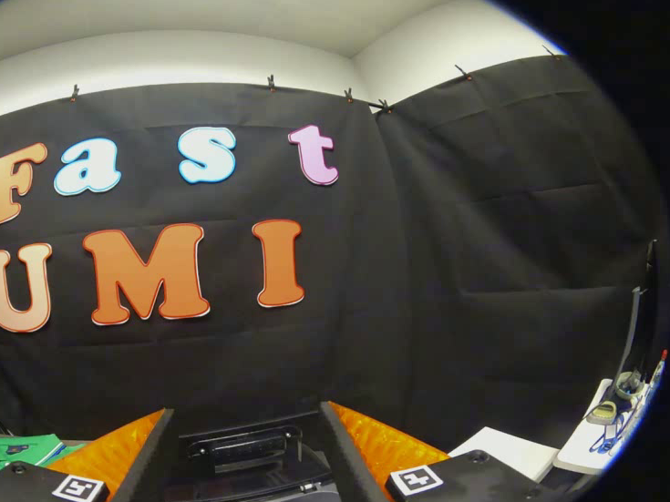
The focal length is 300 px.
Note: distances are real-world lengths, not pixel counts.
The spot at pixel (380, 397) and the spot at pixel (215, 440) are 36.9 inches apart.
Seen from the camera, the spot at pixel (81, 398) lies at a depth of 24.2 inches.
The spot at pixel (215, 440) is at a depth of 14.5 inches.
